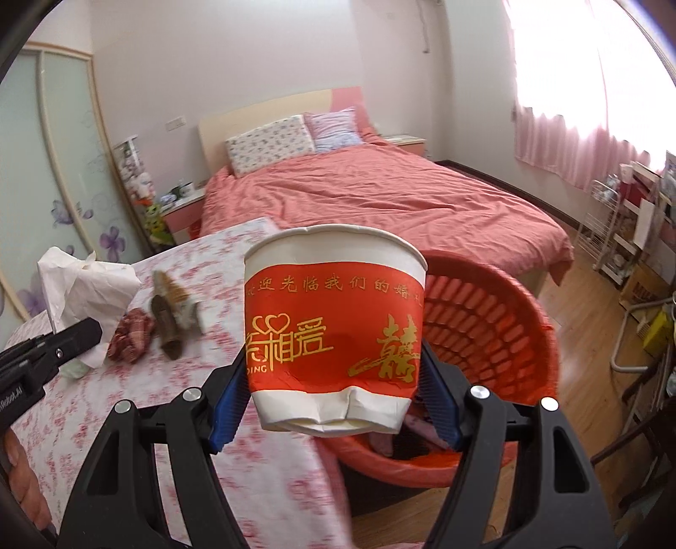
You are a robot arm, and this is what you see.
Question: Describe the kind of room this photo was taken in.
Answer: It is a bedroom with a bed, a wooden floor and a curtained window.

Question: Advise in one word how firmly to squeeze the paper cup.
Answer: Gently

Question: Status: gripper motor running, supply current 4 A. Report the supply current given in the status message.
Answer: The supply current is 4 A.

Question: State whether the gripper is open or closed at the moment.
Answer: The gripper is partly open, with its fingers on either side of a paper cup.

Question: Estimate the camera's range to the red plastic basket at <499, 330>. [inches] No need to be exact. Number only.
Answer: 12

